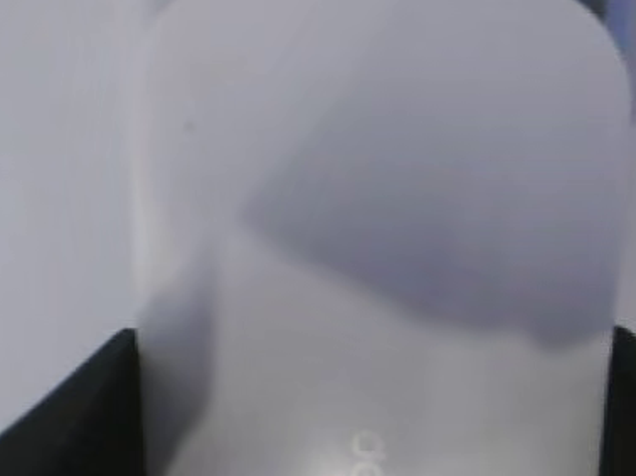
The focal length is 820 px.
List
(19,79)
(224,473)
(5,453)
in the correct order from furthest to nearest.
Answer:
(19,79) > (224,473) > (5,453)

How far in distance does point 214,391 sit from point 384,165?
1.44 inches

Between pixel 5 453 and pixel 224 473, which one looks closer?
pixel 5 453

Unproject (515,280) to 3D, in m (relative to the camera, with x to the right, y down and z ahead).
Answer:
(0.025, 0.005, 0.102)

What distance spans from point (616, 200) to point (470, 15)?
0.095 feet

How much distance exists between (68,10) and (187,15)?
0.060 m

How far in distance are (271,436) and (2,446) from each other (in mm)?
34

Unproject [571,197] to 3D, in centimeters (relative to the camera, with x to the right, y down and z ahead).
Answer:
(3.1, -0.5, 10.0)

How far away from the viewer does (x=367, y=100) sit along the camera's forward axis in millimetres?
99

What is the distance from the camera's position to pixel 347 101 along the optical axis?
0.099m

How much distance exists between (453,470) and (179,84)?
60 mm

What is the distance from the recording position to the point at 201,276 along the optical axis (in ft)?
0.345

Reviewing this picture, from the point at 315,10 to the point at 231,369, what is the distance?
46mm

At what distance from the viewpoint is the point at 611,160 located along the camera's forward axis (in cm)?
9.9

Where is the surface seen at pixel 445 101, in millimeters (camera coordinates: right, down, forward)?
(15, -16, 98)

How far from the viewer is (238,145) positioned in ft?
0.332

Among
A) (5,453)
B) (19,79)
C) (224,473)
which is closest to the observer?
(5,453)

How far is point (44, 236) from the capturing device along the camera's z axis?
0.164 metres

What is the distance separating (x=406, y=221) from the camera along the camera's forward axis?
101 mm

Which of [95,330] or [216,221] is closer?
[216,221]

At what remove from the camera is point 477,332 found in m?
0.104

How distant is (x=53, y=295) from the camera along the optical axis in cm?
16.8

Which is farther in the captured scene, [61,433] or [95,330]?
[95,330]
